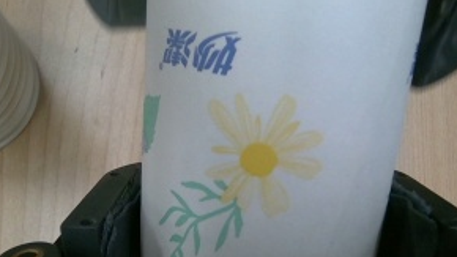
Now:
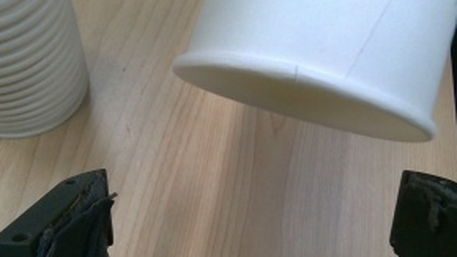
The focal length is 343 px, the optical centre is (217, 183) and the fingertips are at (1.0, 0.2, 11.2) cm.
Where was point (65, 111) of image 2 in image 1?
[22, 117]
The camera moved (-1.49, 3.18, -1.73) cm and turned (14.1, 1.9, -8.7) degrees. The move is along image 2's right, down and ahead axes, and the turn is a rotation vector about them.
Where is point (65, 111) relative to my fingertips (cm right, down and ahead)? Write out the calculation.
Same point in image 1: (22, 117)
Lens distortion: small
Without the rotation = (22, 117) rotated by (-14.1, -1.9, 8.7) degrees = (18, 172)
Shift in y = 172 − 111 = 61 px
Pixels from centre = 172 − 183 = -11 px
Depth = (focal length × move down − pixels from centre × move ahead) / shift = (343 × 3.18 − (-11) × (-1.73)) / 61 = (1090.74 − 19.03) / 61 = 1071.71 / 61 = 17.6 cm
Right of the camera = (x − centre x) × depth / focal length = (65 − 217) × 17.6 / 343 = -7.8 cm
Down from the camera = (y − centre y) × depth / focal length = (111 − 183) × 17.6 / 343 = -3.7 cm
From the fingertips = (right, down, depth) − fingertips = (-7.8, -3.7, 17.6) − (1.0, 0.2, 11.2) = (-8.8, -3.9, 6.4) cm
Would the fingertips close on that exact spot? no
